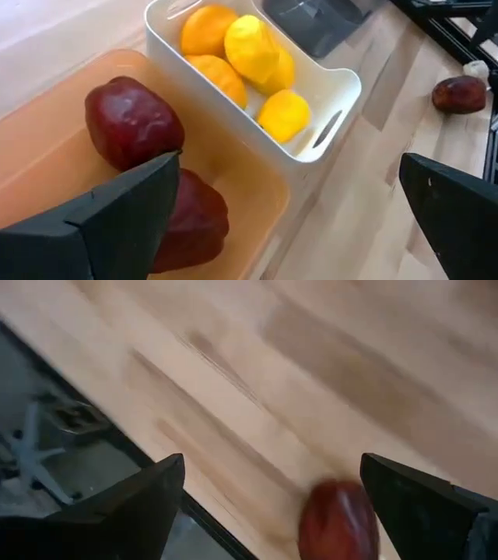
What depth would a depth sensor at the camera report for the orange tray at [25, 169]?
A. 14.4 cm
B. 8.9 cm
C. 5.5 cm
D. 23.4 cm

D

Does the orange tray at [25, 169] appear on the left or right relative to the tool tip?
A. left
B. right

A

